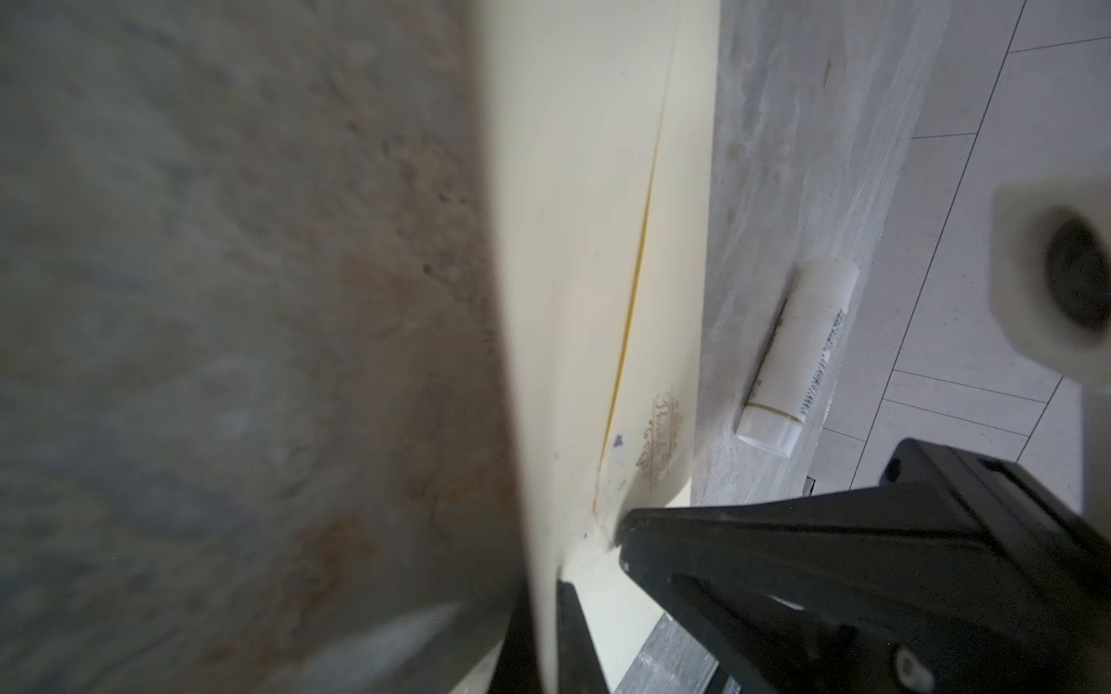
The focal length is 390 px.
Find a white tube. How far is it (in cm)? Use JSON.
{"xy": [793, 354], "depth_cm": 18.6}
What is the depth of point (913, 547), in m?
0.082
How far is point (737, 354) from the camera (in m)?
0.169
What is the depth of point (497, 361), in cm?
6.7
